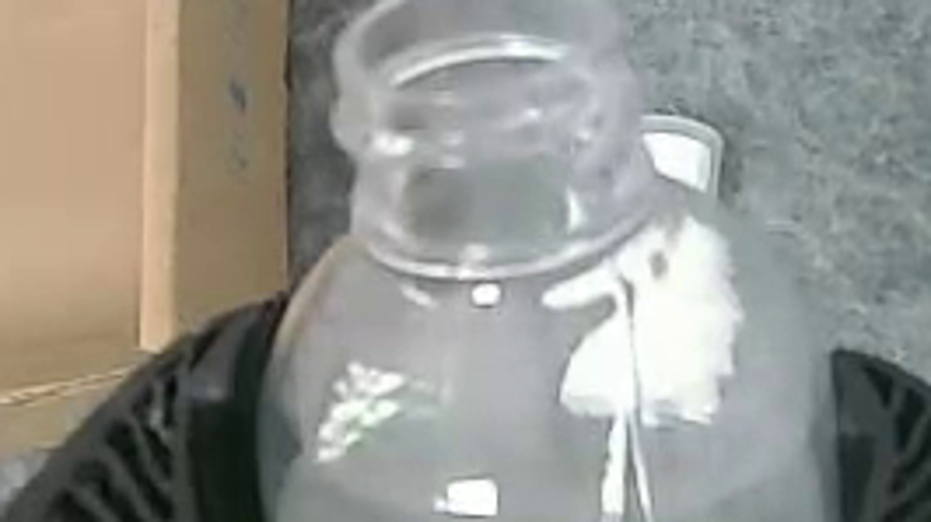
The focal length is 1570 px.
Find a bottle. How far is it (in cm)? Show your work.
Location: (551, 404)
Opposite edges: (285, 467), (831, 467)
Apparent size = 831 - 285 = 546 px
Physical size ~ 4.2 cm
Distance = focal length * physical size / apparent size = 1570 * 4.2 / 546 = 12.1 cm
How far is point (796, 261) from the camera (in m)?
0.266
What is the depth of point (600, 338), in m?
0.118
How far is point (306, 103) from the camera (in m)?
0.290
